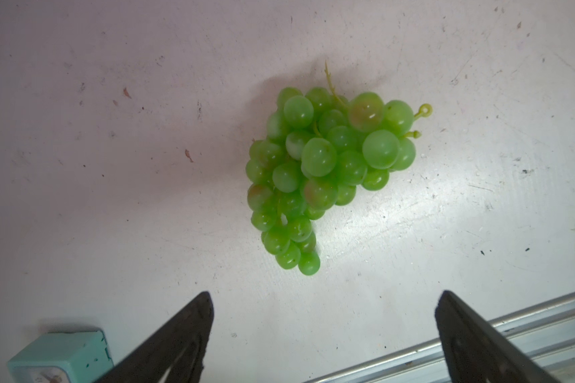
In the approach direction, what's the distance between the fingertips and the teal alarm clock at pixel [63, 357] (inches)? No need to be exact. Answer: 2
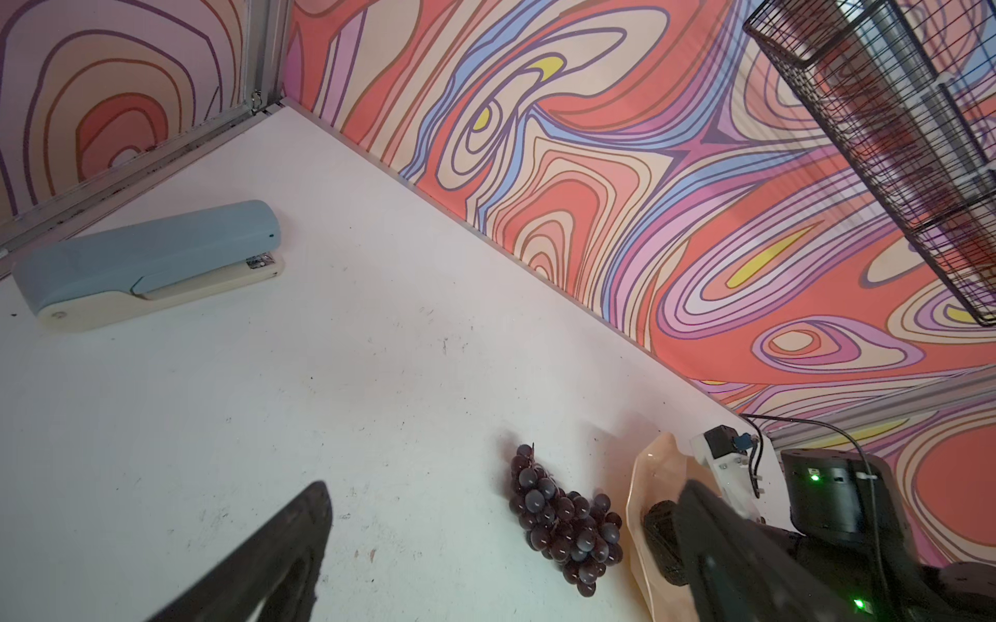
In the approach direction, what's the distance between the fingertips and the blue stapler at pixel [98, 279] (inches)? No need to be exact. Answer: 6
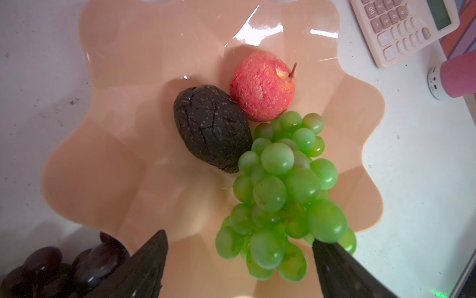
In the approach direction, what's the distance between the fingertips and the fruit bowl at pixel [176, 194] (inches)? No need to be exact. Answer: 2
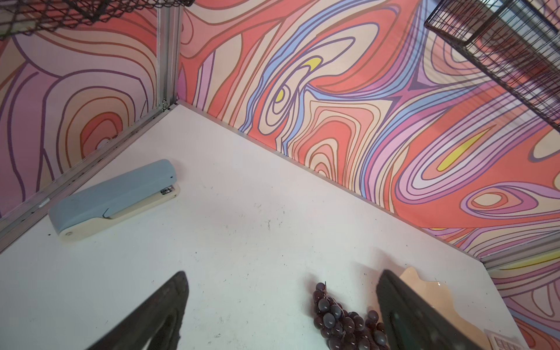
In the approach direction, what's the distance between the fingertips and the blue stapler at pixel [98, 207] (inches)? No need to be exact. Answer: 6
